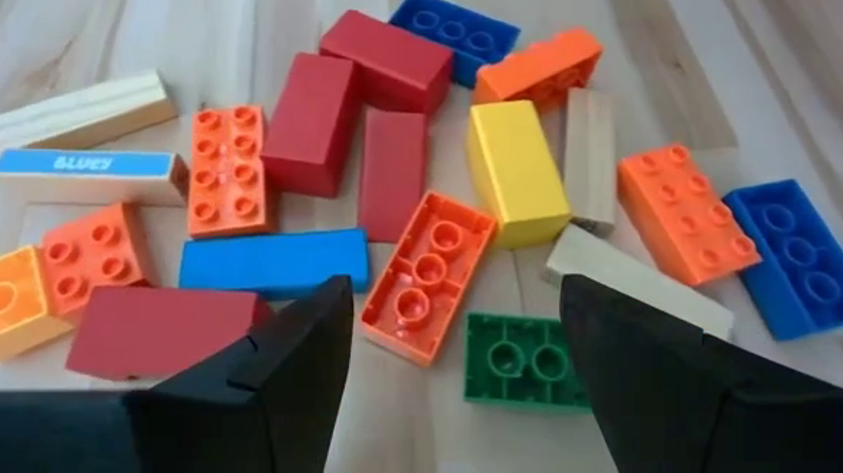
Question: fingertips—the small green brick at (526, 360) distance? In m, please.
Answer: 0.078 m

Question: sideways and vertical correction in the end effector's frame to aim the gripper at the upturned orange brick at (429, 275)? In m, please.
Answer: 0.004 m to the left, then 0.033 m down

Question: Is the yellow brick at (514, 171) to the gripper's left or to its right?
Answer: Right

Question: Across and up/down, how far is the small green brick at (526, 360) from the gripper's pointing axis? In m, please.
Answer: 0.032 m to the right, then 0.053 m down

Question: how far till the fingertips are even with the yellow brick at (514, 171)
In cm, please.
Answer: 9.6 cm

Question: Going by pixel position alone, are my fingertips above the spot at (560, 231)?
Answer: No

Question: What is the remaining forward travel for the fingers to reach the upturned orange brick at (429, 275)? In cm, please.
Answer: 7.5 cm

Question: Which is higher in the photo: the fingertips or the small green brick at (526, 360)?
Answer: The fingertips

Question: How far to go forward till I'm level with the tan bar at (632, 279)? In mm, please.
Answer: 76 mm

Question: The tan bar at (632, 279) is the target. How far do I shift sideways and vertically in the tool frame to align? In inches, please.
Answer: 3.2 in to the right, then 1.4 in down

